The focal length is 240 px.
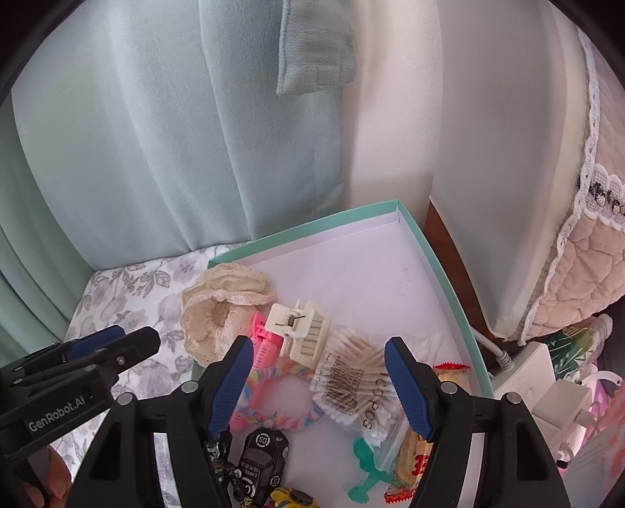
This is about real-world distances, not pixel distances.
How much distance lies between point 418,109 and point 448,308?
8.67 inches

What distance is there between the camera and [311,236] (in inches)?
10.25

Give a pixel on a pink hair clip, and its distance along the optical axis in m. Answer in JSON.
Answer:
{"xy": [263, 344], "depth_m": 0.189}

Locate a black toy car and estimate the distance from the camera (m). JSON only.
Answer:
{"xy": [261, 460], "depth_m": 0.131}

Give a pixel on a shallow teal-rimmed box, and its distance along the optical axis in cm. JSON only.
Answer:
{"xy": [371, 266], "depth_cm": 22.9}

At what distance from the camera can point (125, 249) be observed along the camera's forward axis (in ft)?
1.04

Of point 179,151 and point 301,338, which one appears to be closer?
point 301,338

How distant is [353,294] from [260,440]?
14.9 cm

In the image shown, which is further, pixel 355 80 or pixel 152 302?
pixel 152 302

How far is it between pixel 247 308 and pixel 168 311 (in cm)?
15.1

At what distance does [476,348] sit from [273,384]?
16.1cm

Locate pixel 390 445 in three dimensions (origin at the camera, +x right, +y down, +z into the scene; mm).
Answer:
(44, 102, 113)

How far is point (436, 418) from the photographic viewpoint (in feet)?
0.20

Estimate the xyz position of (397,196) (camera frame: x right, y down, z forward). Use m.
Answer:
(0.110, -0.107, 0.301)

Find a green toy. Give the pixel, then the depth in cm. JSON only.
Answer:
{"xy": [367, 469], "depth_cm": 12.0}

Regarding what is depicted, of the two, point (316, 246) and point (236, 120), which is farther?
point (316, 246)

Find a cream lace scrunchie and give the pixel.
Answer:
[219,308]

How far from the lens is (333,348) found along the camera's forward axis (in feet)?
0.56

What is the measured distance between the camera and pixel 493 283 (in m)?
0.16

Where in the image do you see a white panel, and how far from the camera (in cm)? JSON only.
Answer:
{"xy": [488, 195], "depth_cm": 14.9}

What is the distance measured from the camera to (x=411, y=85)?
18.8 cm

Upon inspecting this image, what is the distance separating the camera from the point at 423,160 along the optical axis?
0.843 ft

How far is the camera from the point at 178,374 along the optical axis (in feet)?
0.71
